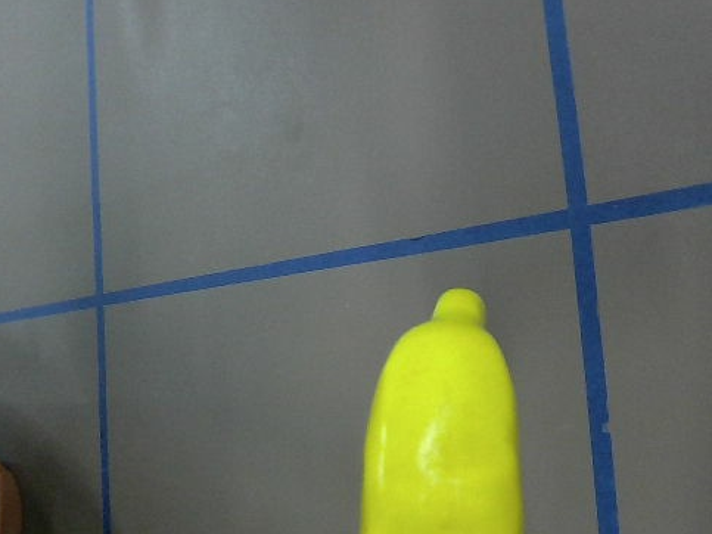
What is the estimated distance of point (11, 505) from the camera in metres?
0.60

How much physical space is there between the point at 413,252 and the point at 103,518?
35.2 cm

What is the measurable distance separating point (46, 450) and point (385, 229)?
395 mm

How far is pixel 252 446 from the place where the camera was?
17.93 inches

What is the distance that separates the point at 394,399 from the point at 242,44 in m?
0.40

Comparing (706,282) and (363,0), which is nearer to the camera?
(706,282)

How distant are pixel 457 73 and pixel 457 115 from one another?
24mm

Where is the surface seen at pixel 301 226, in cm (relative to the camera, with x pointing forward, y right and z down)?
(44.2, -3.5, -2.6)

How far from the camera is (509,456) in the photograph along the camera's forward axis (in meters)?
0.14

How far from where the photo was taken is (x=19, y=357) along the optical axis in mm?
637

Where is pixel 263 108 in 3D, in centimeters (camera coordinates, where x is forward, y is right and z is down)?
(47.0, -6.3, -10.7)

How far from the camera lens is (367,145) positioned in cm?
41.5

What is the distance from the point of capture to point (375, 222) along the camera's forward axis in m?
0.41

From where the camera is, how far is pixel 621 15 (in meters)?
0.33

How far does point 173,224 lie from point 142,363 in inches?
4.34

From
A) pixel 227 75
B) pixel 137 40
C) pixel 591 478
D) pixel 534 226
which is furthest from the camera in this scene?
pixel 137 40

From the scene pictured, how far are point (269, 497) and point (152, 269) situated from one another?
19.9cm

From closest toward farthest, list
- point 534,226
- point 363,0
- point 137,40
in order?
point 534,226 → point 363,0 → point 137,40

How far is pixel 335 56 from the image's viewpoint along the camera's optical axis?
1.426 feet

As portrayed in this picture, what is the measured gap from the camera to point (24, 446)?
0.62 m

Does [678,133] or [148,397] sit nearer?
[678,133]

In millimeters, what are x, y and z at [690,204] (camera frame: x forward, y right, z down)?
(303, 152, -29)

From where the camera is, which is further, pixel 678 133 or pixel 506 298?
pixel 506 298
